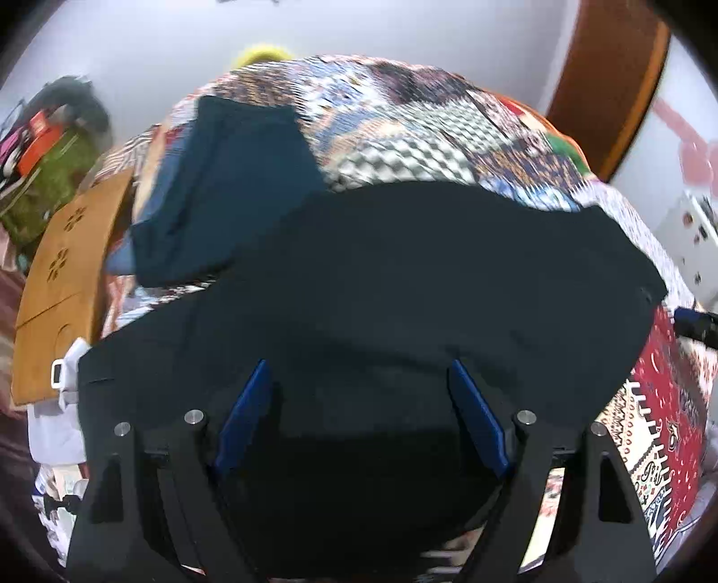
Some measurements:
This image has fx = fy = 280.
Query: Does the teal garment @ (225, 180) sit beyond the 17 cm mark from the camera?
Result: Yes.
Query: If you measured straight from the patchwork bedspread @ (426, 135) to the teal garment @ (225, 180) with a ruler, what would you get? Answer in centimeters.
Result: Approx. 26.3 cm.
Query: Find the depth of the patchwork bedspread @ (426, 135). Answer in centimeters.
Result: Approx. 29.8 cm.
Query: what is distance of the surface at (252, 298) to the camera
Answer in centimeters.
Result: Approx. 17.3 cm.
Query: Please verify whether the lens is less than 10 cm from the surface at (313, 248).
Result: No.
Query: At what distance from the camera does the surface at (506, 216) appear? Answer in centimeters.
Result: Approx. 19.3 cm.
